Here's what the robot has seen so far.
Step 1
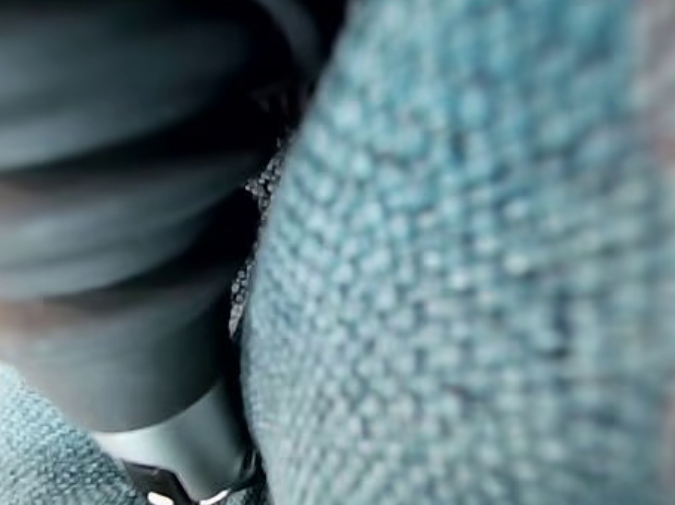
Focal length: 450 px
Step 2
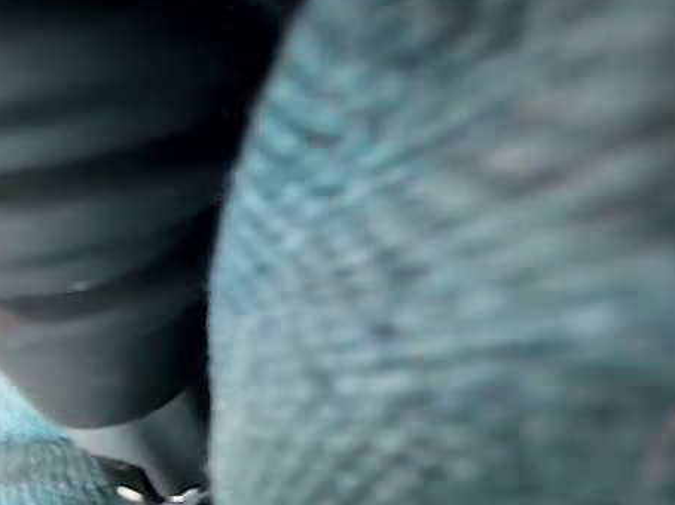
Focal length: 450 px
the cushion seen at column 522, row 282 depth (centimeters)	5.2
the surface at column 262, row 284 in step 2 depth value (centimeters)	6.5
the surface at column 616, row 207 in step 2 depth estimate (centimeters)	4.8
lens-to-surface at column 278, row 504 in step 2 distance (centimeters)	5.2
